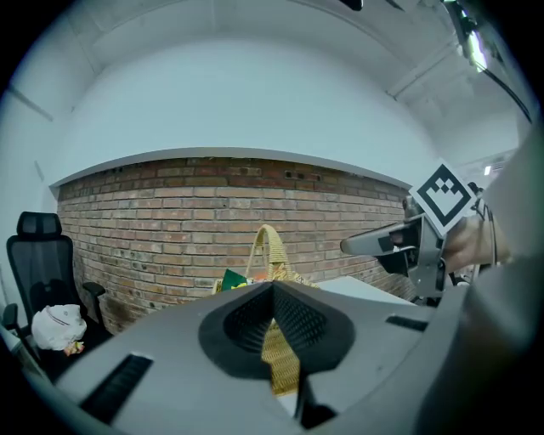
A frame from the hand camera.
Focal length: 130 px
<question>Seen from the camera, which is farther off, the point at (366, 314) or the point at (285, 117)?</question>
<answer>The point at (285, 117)</answer>
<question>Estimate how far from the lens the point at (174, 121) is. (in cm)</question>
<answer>46 cm</answer>
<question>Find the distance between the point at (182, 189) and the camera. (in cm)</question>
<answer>59 cm</answer>
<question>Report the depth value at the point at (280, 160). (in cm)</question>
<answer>64 cm</answer>
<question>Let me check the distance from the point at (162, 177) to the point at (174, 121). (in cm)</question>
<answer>30 cm</answer>
